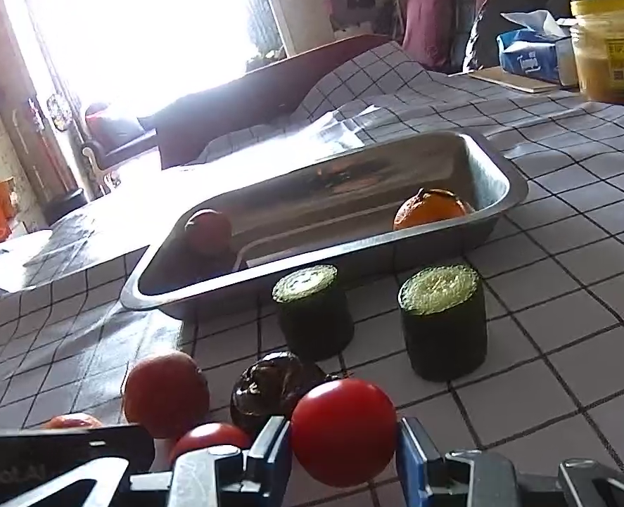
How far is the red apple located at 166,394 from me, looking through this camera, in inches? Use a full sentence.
The z-distance from the camera to the red apple located at 166,394 is 8.3 in.
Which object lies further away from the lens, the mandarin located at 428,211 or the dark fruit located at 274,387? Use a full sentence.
For the mandarin located at 428,211 versus the dark fruit located at 274,387, the deeper object is the mandarin.
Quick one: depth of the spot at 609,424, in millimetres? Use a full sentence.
From the viewpoint of this photo, the spot at 609,424 is 154 mm away.
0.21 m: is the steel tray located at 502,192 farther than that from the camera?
yes
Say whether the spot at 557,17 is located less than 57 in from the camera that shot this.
yes
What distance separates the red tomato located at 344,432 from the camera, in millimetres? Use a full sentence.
The range from the camera to the red tomato located at 344,432 is 126 mm.
